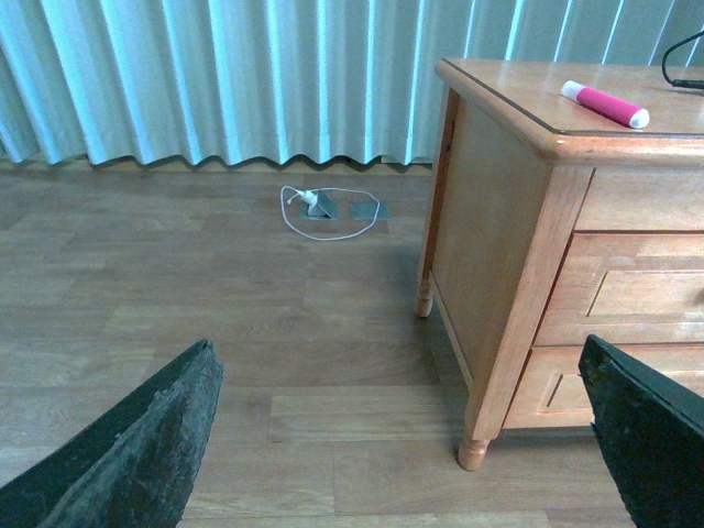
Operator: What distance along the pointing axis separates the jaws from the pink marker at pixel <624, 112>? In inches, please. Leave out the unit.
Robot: 12.3
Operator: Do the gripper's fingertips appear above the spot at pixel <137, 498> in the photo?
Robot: yes
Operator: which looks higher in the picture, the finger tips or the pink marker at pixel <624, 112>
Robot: the pink marker at pixel <624, 112>
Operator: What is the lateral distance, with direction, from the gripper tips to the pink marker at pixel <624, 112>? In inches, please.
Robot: right: 8.9
